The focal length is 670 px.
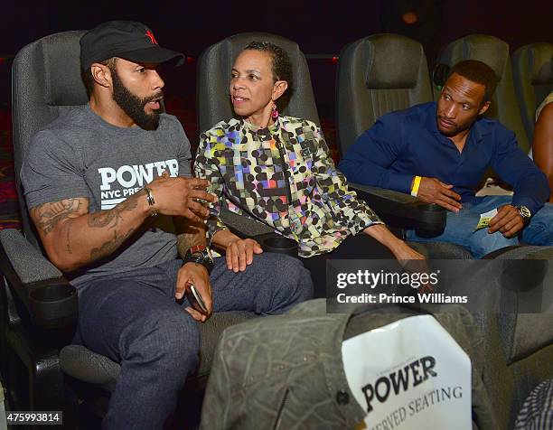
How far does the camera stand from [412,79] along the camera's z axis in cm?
287

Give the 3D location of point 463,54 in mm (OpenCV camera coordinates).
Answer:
(889, -761, 3182)

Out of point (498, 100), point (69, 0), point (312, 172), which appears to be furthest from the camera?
point (69, 0)

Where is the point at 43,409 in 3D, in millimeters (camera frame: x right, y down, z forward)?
(-541, 453, 1561)

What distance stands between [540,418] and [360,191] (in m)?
1.48

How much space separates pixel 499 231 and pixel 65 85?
4.94 ft

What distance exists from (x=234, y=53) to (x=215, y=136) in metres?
0.35

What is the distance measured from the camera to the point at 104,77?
1.80m

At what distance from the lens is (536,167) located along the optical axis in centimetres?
260

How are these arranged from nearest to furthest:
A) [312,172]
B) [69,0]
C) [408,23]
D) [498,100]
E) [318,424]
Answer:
[318,424] → [312,172] → [498,100] → [408,23] → [69,0]

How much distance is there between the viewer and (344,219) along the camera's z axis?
2258 millimetres

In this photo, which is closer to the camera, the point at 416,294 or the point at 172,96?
the point at 416,294

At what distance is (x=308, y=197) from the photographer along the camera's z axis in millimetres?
2230

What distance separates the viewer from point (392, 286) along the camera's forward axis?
1.21 m

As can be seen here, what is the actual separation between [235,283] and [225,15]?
279 inches

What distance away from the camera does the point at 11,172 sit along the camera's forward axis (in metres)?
4.18

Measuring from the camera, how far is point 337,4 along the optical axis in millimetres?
8031

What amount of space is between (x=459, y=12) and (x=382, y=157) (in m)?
5.58

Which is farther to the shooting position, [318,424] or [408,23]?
[408,23]

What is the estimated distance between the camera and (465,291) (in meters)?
1.28

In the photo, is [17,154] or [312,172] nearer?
[17,154]

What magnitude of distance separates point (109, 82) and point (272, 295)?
2.37ft

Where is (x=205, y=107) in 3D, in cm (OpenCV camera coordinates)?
(-24, -37, 231)
